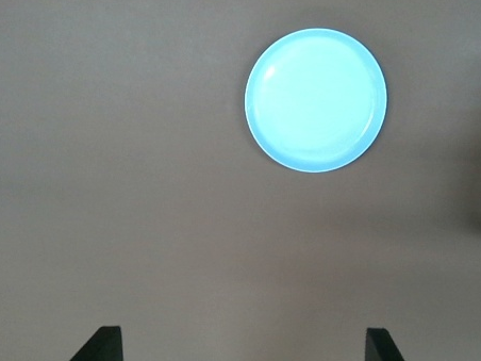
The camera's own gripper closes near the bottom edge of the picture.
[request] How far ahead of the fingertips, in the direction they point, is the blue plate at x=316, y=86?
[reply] 40.2 centimetres in the pointing direction.
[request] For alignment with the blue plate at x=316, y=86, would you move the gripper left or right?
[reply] Right.
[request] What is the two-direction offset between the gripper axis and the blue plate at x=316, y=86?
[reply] The gripper should go 7.2 centimetres right and 17.2 centimetres up.
